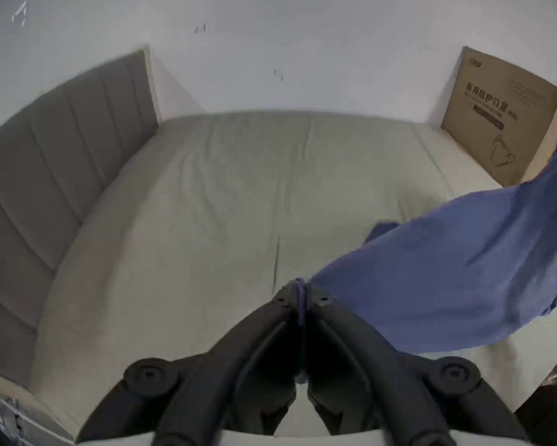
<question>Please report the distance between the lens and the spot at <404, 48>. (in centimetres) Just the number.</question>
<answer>63.6</answer>
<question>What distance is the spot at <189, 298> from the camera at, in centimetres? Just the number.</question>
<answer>35.3</answer>
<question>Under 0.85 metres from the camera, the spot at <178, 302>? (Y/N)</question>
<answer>Y</answer>
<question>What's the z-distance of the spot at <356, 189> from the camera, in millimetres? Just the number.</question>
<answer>528</answer>
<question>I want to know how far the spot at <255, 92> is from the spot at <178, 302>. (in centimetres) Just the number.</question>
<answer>86.4</answer>
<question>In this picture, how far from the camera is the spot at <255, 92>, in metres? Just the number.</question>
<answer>0.838</answer>
